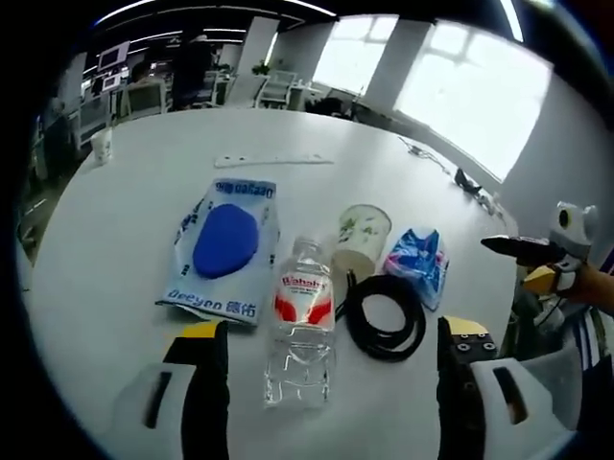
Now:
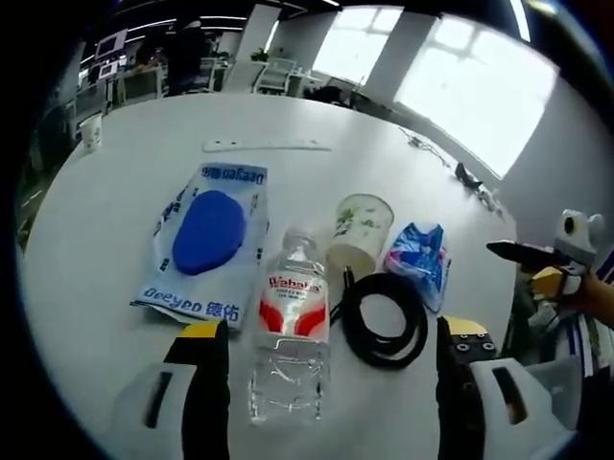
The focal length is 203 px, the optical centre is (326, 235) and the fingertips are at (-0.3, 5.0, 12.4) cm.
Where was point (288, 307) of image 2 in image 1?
[300, 301]
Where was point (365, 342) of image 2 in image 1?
[367, 336]
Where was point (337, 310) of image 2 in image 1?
[341, 307]
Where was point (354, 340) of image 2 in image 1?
[357, 335]
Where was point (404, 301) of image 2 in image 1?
[403, 300]
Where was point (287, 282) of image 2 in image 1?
[298, 281]
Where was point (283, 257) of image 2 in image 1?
[293, 261]
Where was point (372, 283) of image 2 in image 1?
[373, 284]
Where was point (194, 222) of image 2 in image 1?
[211, 232]
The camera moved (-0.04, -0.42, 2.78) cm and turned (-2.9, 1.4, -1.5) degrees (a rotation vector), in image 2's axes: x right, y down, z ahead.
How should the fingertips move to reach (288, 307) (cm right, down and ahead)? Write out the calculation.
Match in image 1: (300, 301)
Lens distortion: small
Without the rotation = (300, 301) rotated by (2.9, -1.4, 1.5) degrees = (294, 289)
Parallax in y = 289 - 307 = -18 px
Pixels from centre = 289 - 235 = 54 px
Depth = (focal length * move down - pixels from centre * move ahead) / parallax = (203 * (-0.42) - 54 * 2.78) / (-18) = (-85.26 - 150.12) / (-18) = -235.38 / (-18) = 13.1 cm
Right of the camera ~ -2.6 cm
Down from the camera ~ 4.9 cm
From the fingertips = (right, down, depth) - fingertips = (-2.6, 4.9, 13.1) - (-0.3, 5.0, 12.4) = (-2.3, -0.1, 0.7) cm
Is that point where the fingertips would close? maybe
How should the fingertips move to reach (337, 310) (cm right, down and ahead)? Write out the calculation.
Match in image 1: (341, 307)
Lens distortion: small
Without the rotation = (341, 307) rotated by (2.9, -1.4, 1.5) degrees = (334, 296)
Parallax in y = 296 - 310 = -14 px
Pixels from centre = 296 - 235 = 61 px
Depth = (focal length * move down - pixels from centre * move ahead) / parallax = (203 * (-0.42) - 61 * 2.78) / (-14) = (-85.26 - 169.58) / (-14) = -254.84 / (-14) = 18.2 cm
Right of the camera ~ 1.0 cm
Down from the camera ~ 7.0 cm
From the fingertips = (right, down, depth) - fingertips = (1.0, 7.0, 18.2) - (-0.3, 5.0, 12.4) = (1.3, 2.0, 5.8) cm
Is that point where the fingertips would close? no
